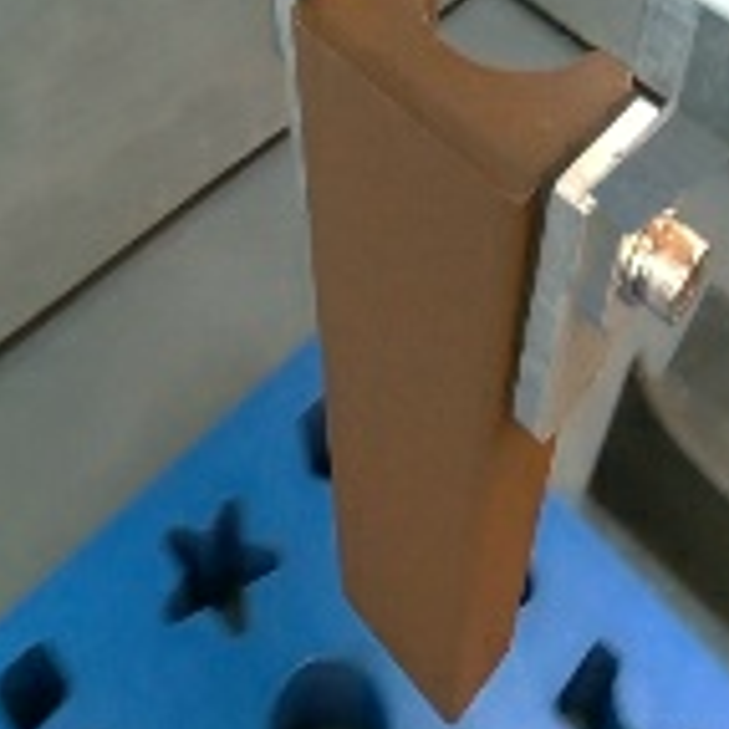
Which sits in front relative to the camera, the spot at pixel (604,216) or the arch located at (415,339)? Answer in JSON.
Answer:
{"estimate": "spot at pixel (604,216)"}
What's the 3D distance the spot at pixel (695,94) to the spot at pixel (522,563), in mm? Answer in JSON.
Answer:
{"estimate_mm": 120}
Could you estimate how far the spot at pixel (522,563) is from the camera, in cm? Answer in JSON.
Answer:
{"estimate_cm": 19.7}
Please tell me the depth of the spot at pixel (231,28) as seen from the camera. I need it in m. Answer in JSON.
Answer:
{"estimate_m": 0.479}
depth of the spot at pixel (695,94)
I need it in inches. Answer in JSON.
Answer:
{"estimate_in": 3.7}
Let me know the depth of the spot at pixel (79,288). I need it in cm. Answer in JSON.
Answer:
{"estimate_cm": 43.5}
